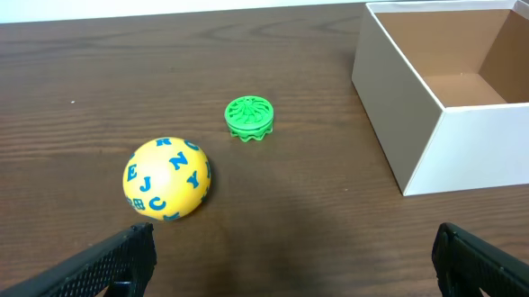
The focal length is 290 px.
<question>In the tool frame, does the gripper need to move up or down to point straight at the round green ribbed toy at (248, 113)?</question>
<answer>down</answer>
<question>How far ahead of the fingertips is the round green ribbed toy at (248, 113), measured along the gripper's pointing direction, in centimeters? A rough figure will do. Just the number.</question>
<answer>22</answer>
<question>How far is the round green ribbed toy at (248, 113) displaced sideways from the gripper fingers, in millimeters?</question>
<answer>44 left</answer>
